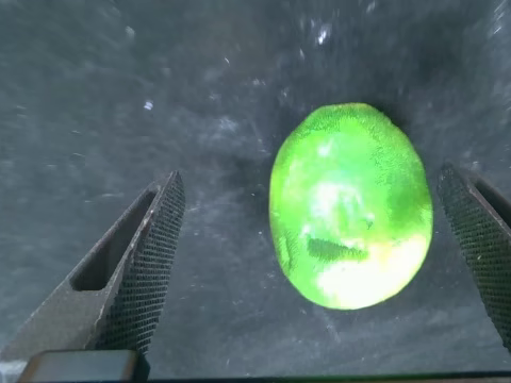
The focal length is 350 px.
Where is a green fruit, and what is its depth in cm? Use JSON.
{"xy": [349, 206], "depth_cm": 11.3}
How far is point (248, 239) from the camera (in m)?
0.182
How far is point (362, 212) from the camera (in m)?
0.114
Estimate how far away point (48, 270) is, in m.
0.180
